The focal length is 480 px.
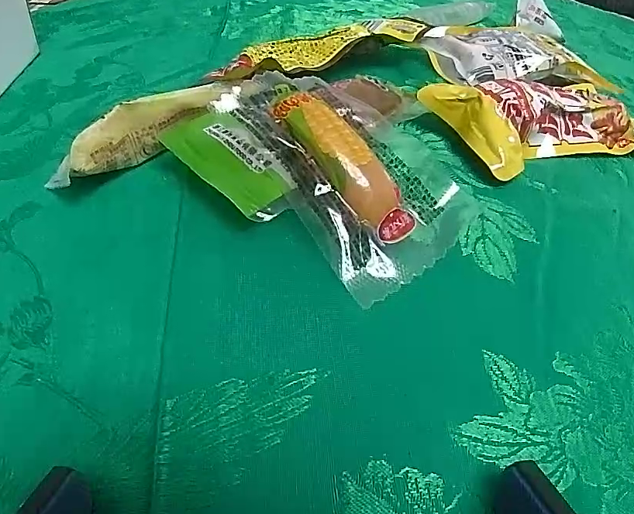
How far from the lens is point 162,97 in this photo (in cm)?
18.6

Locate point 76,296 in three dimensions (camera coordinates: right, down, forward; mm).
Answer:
(-81, 11, 146)

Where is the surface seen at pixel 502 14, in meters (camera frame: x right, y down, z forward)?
(0.189, -0.254, 0.418)

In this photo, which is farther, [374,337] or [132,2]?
[132,2]

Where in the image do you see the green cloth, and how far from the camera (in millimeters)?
(284, 422), 117 millimeters

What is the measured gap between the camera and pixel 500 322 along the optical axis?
142 mm

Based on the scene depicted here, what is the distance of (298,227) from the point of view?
170mm

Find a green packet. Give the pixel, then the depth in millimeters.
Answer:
(218,162), 169 millimeters

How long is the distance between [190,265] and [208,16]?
0.972ft

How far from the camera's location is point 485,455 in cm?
11.1

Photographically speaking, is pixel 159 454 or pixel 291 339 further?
pixel 291 339

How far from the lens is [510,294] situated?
0.151 metres

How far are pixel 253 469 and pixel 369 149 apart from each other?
11.3 cm

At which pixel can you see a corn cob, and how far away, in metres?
[346,166], 0.160 metres

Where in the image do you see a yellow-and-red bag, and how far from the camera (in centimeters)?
[555,120], 21.5 centimeters

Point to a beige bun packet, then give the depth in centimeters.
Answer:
(129, 135), 18.5 centimeters

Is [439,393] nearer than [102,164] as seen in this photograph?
Yes

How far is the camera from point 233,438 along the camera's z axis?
0.372 ft

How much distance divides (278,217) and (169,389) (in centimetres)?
7.6

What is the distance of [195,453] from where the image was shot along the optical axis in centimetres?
11.0

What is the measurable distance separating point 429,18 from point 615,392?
29.2 centimetres

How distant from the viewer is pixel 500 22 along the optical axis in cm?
38.8
